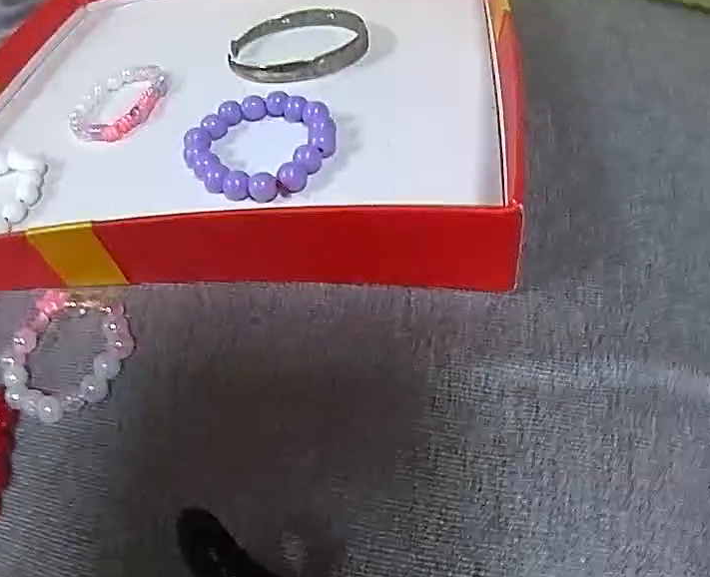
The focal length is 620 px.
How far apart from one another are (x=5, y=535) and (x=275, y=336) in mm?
92

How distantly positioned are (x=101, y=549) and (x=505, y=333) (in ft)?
0.386

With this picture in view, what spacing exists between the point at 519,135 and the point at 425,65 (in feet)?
0.321

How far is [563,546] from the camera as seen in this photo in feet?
0.398

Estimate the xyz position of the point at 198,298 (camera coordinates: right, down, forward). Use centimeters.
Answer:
(-4.6, 0.2, 17.9)

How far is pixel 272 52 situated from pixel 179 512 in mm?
214

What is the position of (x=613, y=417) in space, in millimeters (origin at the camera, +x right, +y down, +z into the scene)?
(65, 28, 141)

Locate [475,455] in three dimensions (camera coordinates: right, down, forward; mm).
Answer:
(29, 38, 138)

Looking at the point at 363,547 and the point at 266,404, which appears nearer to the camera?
the point at 363,547

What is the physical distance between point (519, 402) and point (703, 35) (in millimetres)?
283

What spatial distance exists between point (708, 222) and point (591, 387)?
9.0cm

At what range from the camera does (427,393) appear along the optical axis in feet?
0.491

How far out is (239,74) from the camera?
0.257m

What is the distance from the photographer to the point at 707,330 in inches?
6.20

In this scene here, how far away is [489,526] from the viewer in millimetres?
126

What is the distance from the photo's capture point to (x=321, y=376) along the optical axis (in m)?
0.156

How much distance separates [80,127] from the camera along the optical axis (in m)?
0.250

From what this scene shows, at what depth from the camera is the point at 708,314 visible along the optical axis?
16.1 centimetres

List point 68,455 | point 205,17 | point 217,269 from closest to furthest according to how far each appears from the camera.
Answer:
point 68,455 < point 217,269 < point 205,17

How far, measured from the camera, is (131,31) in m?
0.328

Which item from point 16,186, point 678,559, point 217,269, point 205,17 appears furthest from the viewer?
point 205,17

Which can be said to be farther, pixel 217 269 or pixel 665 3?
pixel 665 3

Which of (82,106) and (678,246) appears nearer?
(678,246)
